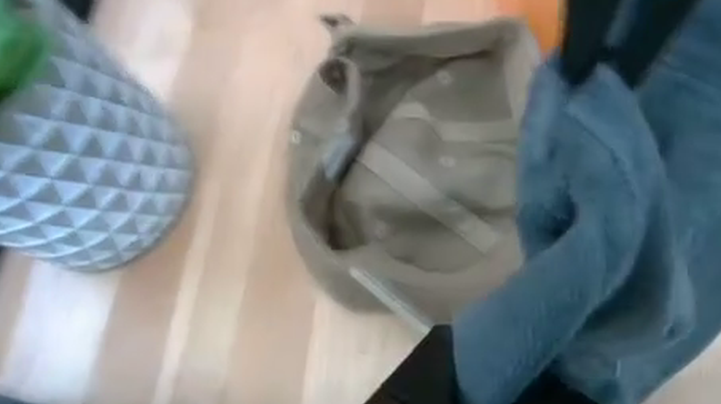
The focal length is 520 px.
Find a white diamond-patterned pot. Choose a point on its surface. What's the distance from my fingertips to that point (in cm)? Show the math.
Where the fingertips would meet: pixel (459, 351), depth ≈ 11.0 cm
White diamond-patterned pot: pixel (66, 190), depth ≈ 27.4 cm
Ahead = object depth - fingertip depth = 27.4 - 11.0 = 16.4 cm
Right of the fingertips ≈ -19.6 cm
Down from the fingertips ≈ -5.7 cm
Straight-line distance = sqrt(ahead^2 + right^2 + down^2) = sqrt(16.4^2 + (-19.6)^2 + (-5.7)^2) = 26.2 cm
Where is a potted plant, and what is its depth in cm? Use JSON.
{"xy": [45, 155], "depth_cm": 25.5}
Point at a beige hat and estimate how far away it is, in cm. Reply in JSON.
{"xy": [409, 112], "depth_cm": 32.4}
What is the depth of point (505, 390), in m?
0.075
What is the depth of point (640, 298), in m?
0.087
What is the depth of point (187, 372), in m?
0.311
